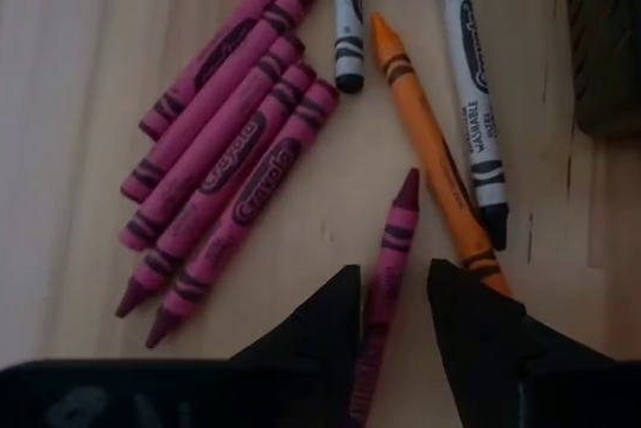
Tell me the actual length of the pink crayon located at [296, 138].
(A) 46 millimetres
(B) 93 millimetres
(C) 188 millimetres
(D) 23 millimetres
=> (B) 93 millimetres
